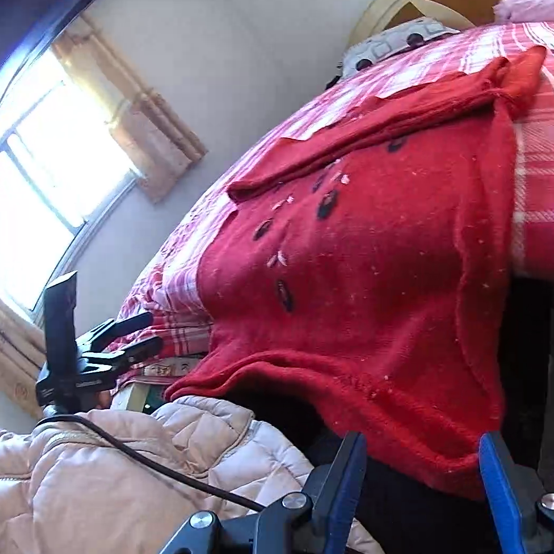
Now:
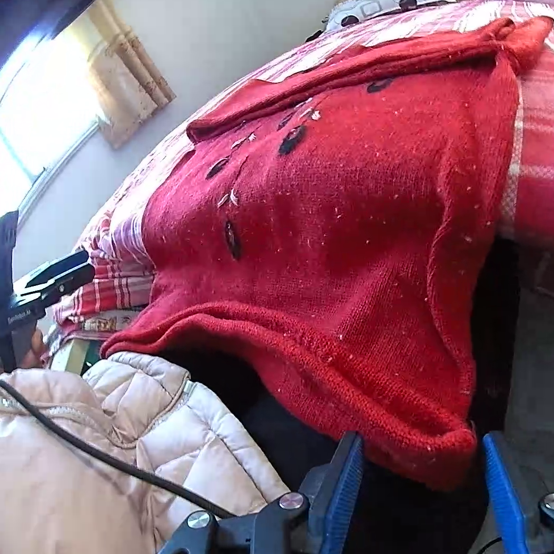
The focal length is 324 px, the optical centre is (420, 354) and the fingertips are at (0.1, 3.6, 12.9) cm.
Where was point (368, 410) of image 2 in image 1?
[405, 438]
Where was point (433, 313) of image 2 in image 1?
[464, 352]
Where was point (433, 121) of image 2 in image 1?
[445, 179]
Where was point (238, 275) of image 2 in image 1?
[292, 326]
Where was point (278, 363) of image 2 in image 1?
[332, 402]
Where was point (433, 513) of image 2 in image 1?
[484, 530]
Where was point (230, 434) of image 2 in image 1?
[293, 463]
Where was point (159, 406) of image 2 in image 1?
[227, 442]
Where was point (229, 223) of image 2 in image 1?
[280, 281]
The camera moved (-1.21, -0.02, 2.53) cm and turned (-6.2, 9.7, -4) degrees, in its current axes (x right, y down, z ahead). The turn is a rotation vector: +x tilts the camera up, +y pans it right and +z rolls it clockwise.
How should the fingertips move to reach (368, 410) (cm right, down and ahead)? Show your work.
Same point in image 1: (405, 438)
Lens distortion: too large to triangulate
Estimated depth ≈ 12.7 cm
Right of the camera = (x − centre x) × depth ÷ focal length = (368 − 420) × 12.7 ÷ 324 = -2.0 cm
Down from the camera = (y − centre y) × depth ÷ focal length = (410 − 354) × 12.7 ÷ 324 = 2.2 cm
From the fingertips = (right, down, depth) − fingertips = (-2.0, 2.2, 12.7) − (0.1, 3.6, 12.9) = (-2.1, -1.4, -0.2) cm
Between the fingers? maybe
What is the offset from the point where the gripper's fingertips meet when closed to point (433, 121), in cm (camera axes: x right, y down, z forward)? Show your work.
Same point in image 1: (445, 179)
Lens distortion: too large to triangulate
Estimated depth ≈ 14.1 cm
Right of the camera ≈ 0.7 cm
Down from the camera ≈ -12.5 cm
From the fingertips = (right, down, depth) − fingertips = (0.7, -12.5, 14.1) − (0.1, 3.6, 12.9) = (0.6, -16.1, 1.2) cm
Between the fingers? no
